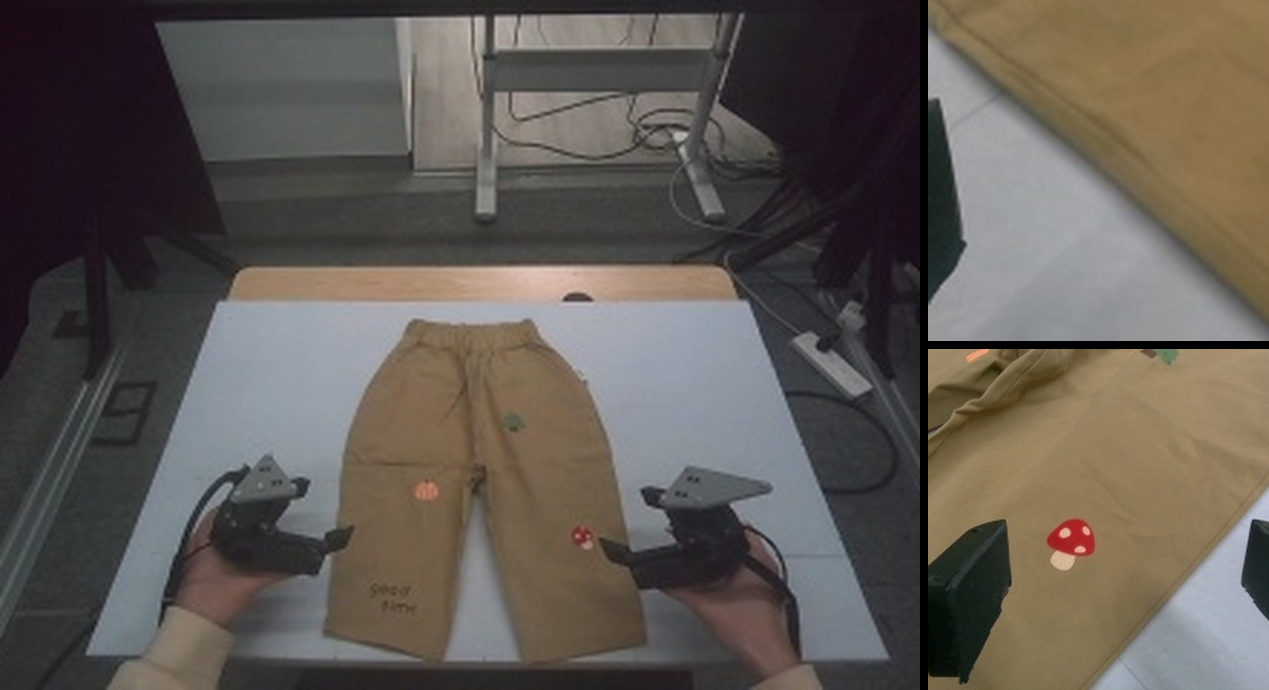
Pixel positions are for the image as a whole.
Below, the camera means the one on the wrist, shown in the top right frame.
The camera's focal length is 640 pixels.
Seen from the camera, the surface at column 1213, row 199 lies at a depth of 0.14 metres.
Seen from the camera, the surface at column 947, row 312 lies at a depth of 0.13 metres.
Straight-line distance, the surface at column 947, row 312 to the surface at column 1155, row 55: 0.07 metres.
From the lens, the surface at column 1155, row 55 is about 0.15 metres away.
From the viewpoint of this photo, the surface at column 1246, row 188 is 0.14 metres away.
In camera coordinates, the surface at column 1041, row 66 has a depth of 0.15 metres.
